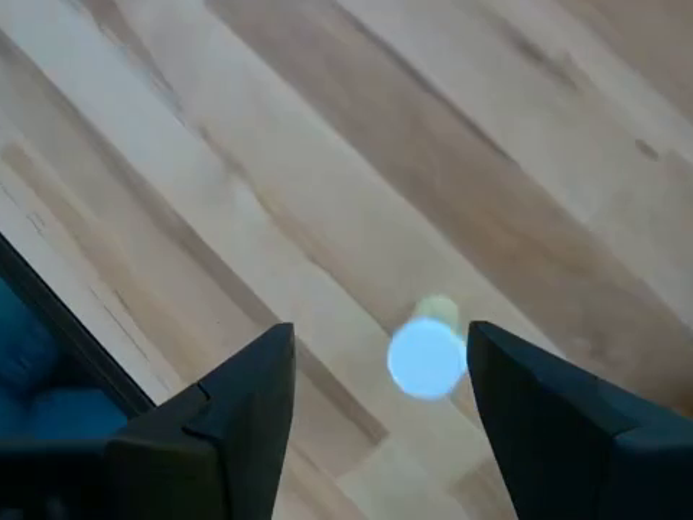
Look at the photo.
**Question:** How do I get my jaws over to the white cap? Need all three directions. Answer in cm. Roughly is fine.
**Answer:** 2 cm to the right, 3 cm down, 5 cm forward

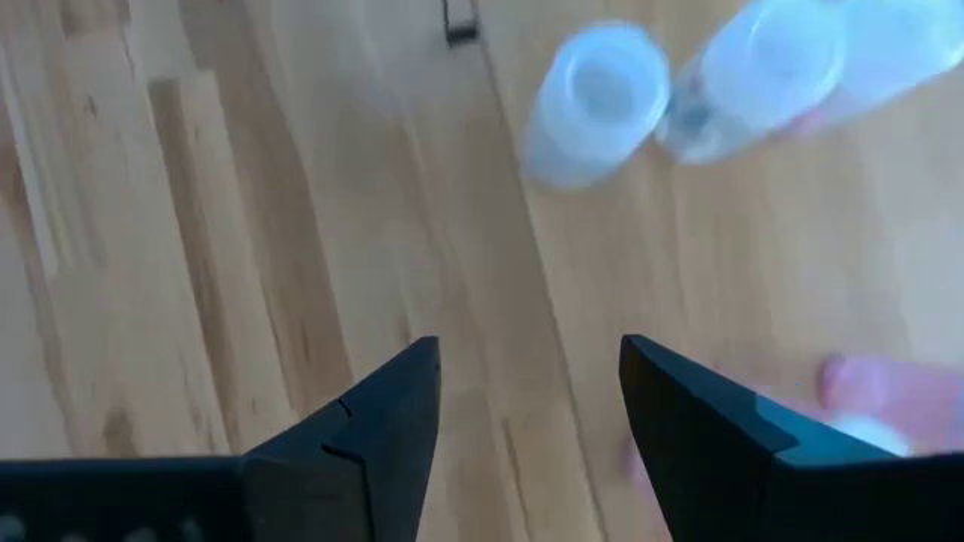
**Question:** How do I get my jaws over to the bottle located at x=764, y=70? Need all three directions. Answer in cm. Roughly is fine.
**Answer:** 6 cm to the right, 6 cm up, 4 cm forward

